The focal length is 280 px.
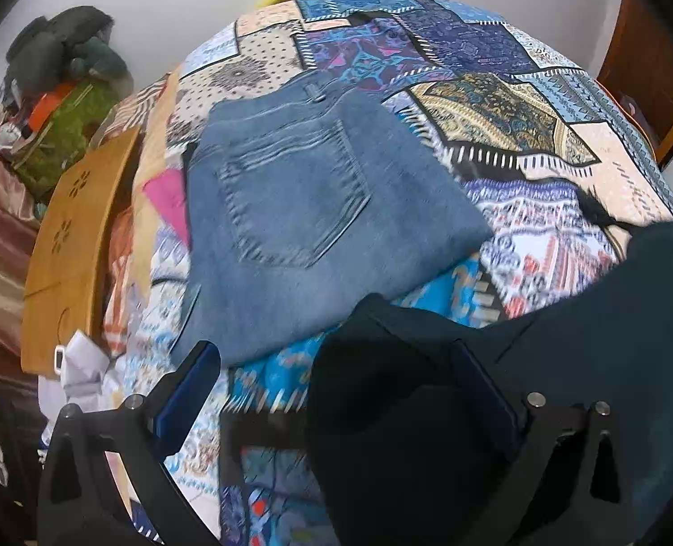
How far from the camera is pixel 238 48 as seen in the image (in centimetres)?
34.4

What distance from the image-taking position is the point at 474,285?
5.60 inches

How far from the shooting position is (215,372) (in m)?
0.097

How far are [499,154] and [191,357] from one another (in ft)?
0.842

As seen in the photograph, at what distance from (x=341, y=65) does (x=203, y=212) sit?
325 millimetres

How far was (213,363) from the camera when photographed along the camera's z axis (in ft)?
0.319

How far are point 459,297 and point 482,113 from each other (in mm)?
194

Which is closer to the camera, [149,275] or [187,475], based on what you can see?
[187,475]

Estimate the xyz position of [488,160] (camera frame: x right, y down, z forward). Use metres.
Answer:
(0.125, -0.092, 0.188)

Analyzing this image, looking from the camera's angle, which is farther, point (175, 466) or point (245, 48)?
point (245, 48)

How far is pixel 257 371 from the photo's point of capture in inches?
6.77

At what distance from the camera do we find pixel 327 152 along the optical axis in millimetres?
202

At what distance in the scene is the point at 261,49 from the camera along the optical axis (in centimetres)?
34.4

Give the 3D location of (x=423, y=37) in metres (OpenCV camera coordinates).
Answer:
(0.149, -0.393, 0.318)

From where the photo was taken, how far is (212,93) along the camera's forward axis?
1.038 feet

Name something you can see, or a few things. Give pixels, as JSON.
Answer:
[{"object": "wooden board", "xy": [72, 254]}, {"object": "dark pants", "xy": [579, 357]}]

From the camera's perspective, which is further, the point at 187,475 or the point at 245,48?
the point at 245,48

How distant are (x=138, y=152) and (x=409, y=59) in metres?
0.516
